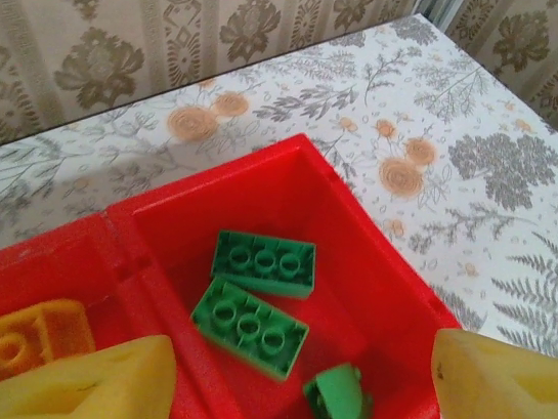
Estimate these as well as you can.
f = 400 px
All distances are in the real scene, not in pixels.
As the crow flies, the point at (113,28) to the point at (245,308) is 0.221 meters.
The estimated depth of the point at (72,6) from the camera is 0.261 meters.
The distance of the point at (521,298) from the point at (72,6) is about 0.382 meters.
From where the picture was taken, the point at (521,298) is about 0.300 meters away.
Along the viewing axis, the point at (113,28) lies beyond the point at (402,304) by 0.079 meters.
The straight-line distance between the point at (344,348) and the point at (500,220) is 0.189 meters.
